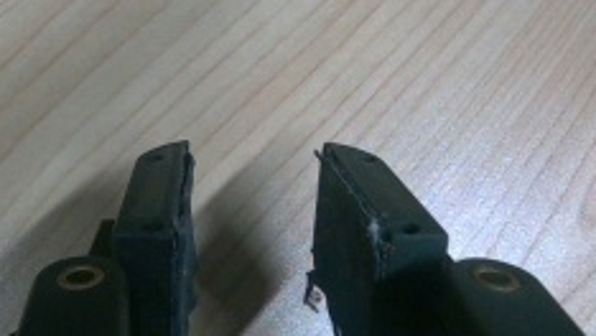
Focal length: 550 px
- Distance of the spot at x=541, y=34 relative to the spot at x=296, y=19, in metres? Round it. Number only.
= 0.07
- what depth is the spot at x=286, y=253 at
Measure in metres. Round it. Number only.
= 0.12
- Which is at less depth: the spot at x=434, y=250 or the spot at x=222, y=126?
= spot at x=434, y=250
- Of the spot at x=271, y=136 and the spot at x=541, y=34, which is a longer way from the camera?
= spot at x=541, y=34
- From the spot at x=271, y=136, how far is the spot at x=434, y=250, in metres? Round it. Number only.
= 0.06
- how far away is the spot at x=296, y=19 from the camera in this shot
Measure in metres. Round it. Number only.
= 0.14
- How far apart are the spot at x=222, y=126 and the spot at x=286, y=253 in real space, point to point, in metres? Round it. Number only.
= 0.03
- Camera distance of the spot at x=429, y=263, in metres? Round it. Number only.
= 0.08
